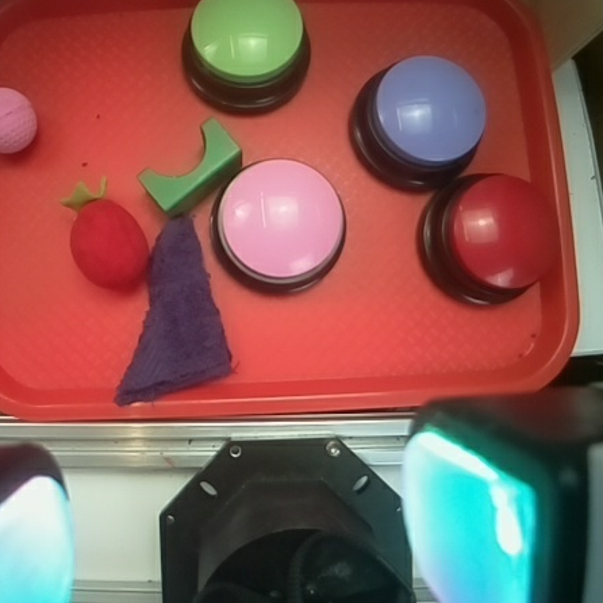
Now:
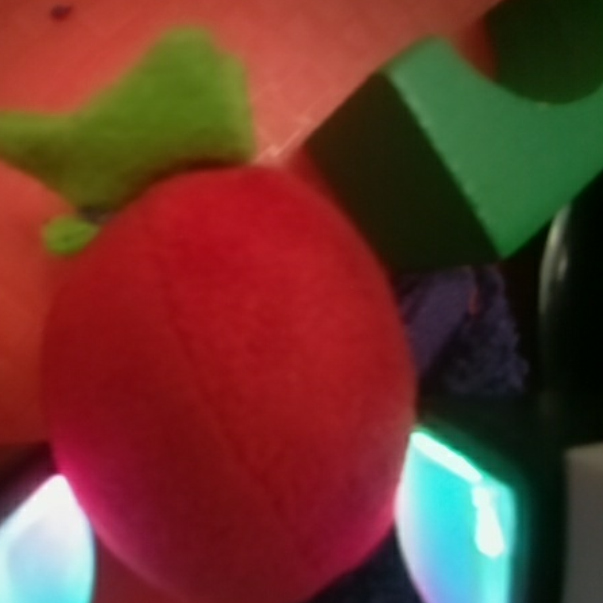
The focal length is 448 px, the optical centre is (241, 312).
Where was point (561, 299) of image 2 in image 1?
[213, 226]
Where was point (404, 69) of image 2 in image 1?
[141, 176]
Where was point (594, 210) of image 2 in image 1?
[218, 199]
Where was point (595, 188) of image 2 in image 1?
[219, 193]
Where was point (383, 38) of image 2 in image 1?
[171, 159]
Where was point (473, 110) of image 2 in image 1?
[158, 182]
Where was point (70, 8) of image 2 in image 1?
[87, 165]
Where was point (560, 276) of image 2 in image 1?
[213, 219]
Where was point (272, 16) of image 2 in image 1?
[139, 159]
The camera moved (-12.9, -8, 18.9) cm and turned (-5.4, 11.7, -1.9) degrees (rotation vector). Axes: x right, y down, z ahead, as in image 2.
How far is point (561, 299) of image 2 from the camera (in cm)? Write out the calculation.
Match in image 1: (213, 226)
Lens distortion: too large to triangulate
Estimated depth ≈ 7.7 cm
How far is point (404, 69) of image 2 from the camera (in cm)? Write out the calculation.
Match in image 1: (141, 176)
Lens distortion: too large to triangulate
Estimated depth ≈ 5.2 cm
